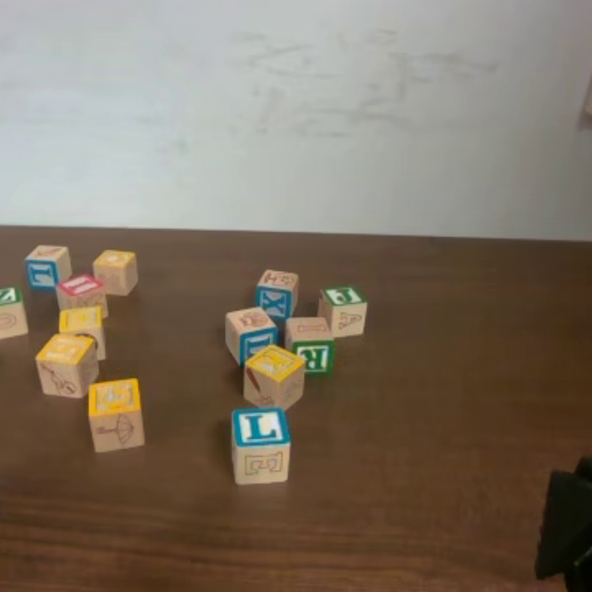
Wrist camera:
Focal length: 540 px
Bucketing x into two bins where bin 0 is the right half, which does the plain wooden block at pixel 117,262 fall in, column 0 or column 1?
[A] column 1
[B] column 0
=> A
Which side of the plain wooden block at pixel 117,262 needs a block so the cube at pixel 260,425 can't slide sideways into it, right or left, from the camera's view?
[A] right
[B] left
=> A
If objects were handed over in order from the top of the image to the bottom, which of the cube at pixel 260,425 or the plain wooden block at pixel 117,262 would be handed over first?
[A] the cube
[B] the plain wooden block
=> B
